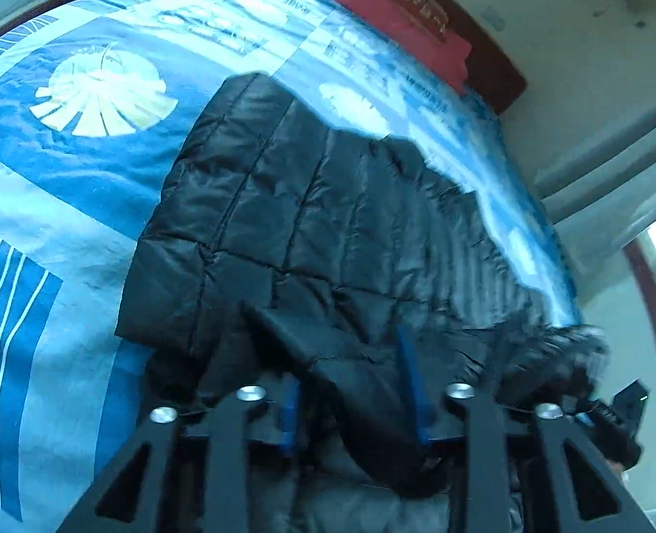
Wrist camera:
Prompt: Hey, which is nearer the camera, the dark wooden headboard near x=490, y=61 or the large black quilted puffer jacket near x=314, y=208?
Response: the large black quilted puffer jacket

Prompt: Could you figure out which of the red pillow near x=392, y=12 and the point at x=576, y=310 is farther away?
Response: the red pillow near x=392, y=12

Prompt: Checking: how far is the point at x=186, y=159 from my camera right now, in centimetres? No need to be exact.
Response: 15cm

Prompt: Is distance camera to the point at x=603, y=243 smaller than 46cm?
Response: nope

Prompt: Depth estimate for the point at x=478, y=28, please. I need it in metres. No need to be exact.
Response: 1.12m

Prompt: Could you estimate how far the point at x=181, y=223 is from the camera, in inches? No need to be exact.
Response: 5in

